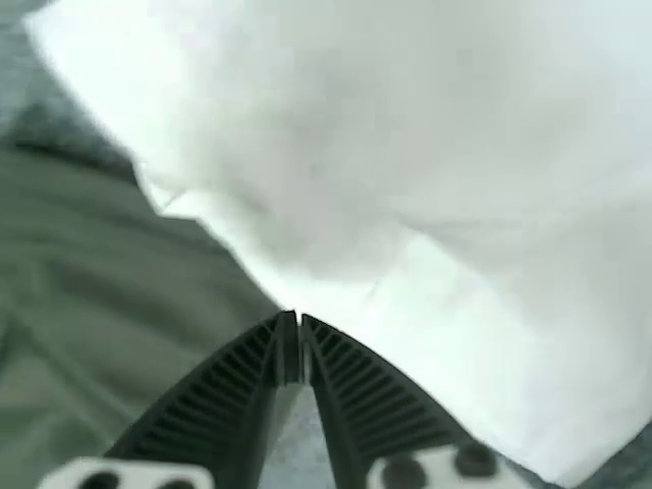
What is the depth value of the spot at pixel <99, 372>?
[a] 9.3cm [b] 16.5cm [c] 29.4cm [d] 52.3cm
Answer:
[b] 16.5cm
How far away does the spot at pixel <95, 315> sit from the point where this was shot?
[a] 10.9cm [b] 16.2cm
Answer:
[b] 16.2cm
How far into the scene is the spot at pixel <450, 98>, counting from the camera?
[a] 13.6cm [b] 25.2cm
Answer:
[a] 13.6cm
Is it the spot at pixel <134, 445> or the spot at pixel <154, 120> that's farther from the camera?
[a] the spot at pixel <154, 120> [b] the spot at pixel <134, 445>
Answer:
[a] the spot at pixel <154, 120>
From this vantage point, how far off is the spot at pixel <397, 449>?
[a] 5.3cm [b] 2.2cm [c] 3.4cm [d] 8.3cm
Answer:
[d] 8.3cm
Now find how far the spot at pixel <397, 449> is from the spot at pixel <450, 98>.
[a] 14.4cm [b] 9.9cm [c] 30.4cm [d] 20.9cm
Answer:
[b] 9.9cm
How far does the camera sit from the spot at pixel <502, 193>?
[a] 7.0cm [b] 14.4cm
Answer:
[b] 14.4cm
